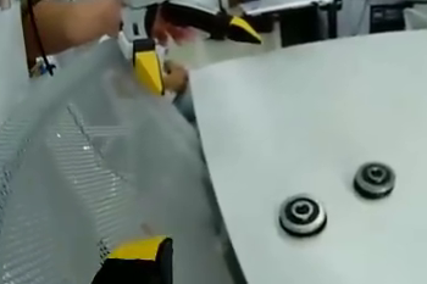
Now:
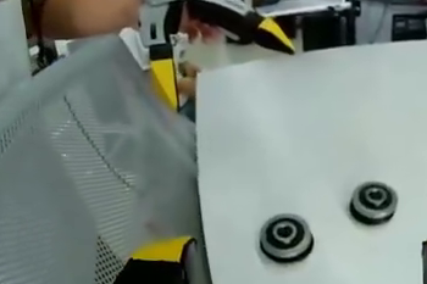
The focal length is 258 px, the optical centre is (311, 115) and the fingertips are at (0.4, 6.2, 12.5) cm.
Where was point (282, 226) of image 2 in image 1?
[299, 204]
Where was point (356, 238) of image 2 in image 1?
[362, 211]
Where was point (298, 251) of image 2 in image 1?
[315, 226]
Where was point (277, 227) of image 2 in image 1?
[295, 205]
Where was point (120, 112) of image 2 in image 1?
[111, 115]
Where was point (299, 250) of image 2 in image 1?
[315, 225]
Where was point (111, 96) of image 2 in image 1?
[103, 100]
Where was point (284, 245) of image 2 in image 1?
[302, 221]
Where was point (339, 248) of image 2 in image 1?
[348, 222]
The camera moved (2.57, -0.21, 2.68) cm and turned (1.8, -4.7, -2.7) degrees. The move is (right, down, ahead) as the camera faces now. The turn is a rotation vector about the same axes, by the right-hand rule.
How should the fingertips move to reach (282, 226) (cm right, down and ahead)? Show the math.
In image 1: (299, 204)
Lens distortion: small
Corrected for the turn = (299, 204) rotated by (-1.8, 4.7, 2.7) degrees = (316, 213)
Shift in x = 316 − 282 = 34 px
Pixels from centre = 316 − 311 = 5 px
Depth = (focal length × move right − pixels from centre × move ahead) ÷ shift = (258 × 2.57 − 5 × 2.68) ÷ 34 = (663.06 − 13.4) ÷ 34 = 649.66 ÷ 34 = 19.1 cm
Right of the camera ≈ -2.3 cm
Down from the camera ≈ 8.7 cm
Offset = (right, down, depth) − fingertips = (-2.3, 8.7, 19.1) − (0.4, 6.2, 12.5) = (-2.7, 2.5, 6.6) cm
Would the fingertips close on that exact spot? no
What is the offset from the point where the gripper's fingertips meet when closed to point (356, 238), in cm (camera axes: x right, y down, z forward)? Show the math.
In image 1: (362, 211)
Lens distortion: large, but it mostly cancels out here
Corrected for the turn = (362, 211) rotated by (-1.8, 4.7, 2.7) degrees = (380, 225)
Shift in x = 380 − 356 = 24 px
Pixels from centre = 380 − 311 = 69 px
Depth = (focal length × move right − pixels from centre × move ahead) ÷ shift = (258 × 2.57 − 69 × 2.68) ÷ 24 = (663.06 − 184.92) ÷ 24 = 478.14 ÷ 24 = 19.9 cm
Right of the camera ≈ 3.9 cm
Down from the camera ≈ 10.4 cm
Offset = (right, down, depth) − fingertips = (3.9, 10.4, 19.9) − (0.4, 6.2, 12.5) = (3.5, 4.2, 7.4) cm
Would the fingertips close on that exact spot? no
